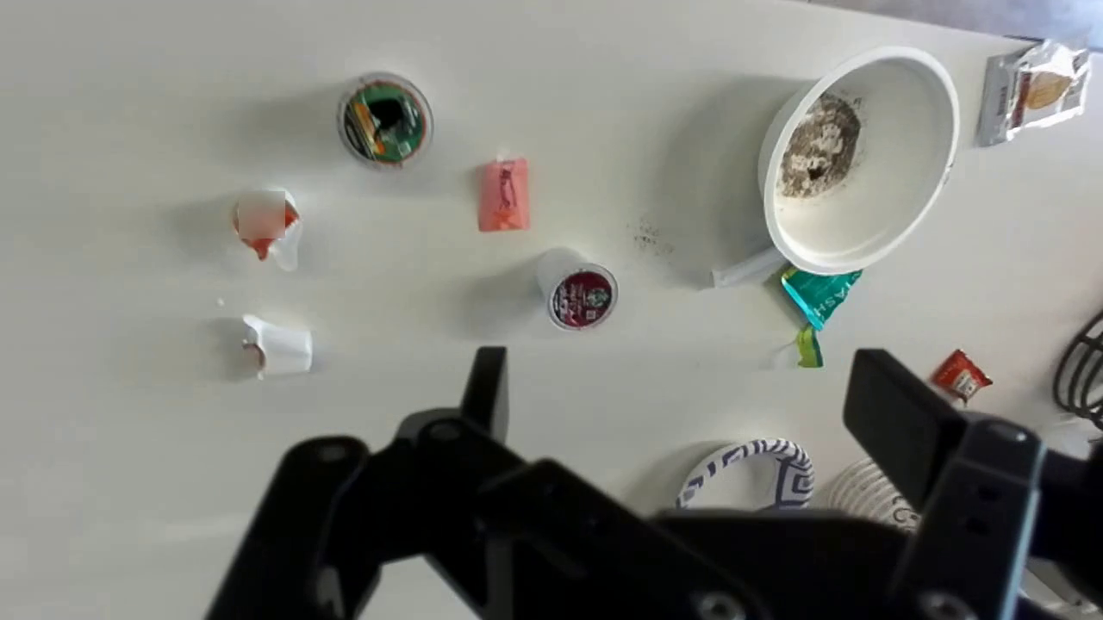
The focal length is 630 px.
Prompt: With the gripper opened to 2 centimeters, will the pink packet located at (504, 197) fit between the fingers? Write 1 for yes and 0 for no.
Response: 0

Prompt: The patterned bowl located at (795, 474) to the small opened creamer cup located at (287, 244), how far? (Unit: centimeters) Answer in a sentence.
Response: The 3D distance between the patterned bowl located at (795, 474) and the small opened creamer cup located at (287, 244) comes to 48.8 centimeters.

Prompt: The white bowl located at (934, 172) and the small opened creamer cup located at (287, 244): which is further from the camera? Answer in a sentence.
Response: Comparing how far the white bowl located at (934, 172) and the small opened creamer cup located at (287, 244) are from the camera, the farther is the white bowl.

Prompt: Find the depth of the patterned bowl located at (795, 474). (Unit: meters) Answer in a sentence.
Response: Along the camera's viewing axis, the patterned bowl located at (795, 474) is 0.596 meters out.

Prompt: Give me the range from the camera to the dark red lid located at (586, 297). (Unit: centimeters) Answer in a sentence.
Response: Measured from the camera, the dark red lid located at (586, 297) is 40.7 centimeters away.

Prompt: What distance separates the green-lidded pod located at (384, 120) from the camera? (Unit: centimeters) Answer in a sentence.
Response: The distance from the camera to the green-lidded pod located at (384, 120) is 32.0 centimeters.

